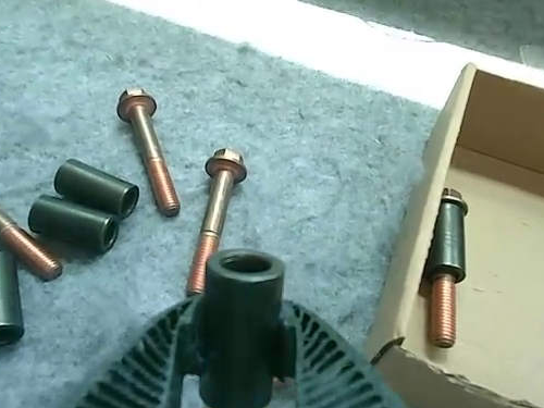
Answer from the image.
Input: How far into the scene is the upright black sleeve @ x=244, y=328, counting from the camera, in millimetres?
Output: It's roughly 113 millimetres from the lens.
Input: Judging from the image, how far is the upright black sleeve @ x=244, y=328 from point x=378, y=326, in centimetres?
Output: They're about 8.9 centimetres apart.
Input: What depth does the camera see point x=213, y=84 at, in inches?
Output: About 11.4 inches from the camera.
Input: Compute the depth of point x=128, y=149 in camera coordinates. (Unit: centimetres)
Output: It's 25.4 centimetres away.
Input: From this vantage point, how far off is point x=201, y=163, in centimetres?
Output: Roughly 25.3 centimetres.
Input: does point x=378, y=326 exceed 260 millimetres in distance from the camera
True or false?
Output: false
